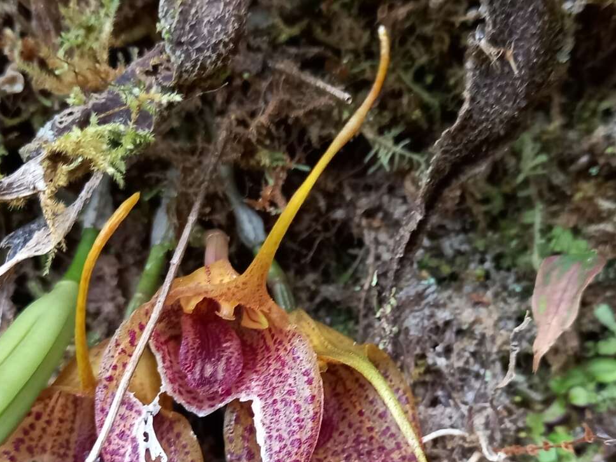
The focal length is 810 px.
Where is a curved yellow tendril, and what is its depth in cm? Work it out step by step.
Pixel: (321, 163)
Opposite edges: (251, 275), (389, 41)
Size in the image = sqrt((389 - 251)^2 + (275 - 41)^2) = 272 px
Real size ≈ 3.4 cm
Distance from the camera = focal length * real size / size in the image = 810 * 3.4 / 272 = 10.1 cm
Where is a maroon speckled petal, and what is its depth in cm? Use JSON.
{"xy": [272, 412], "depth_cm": 11.3}
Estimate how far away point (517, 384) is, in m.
0.146
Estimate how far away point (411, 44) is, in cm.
13.5
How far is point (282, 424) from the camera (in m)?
0.111
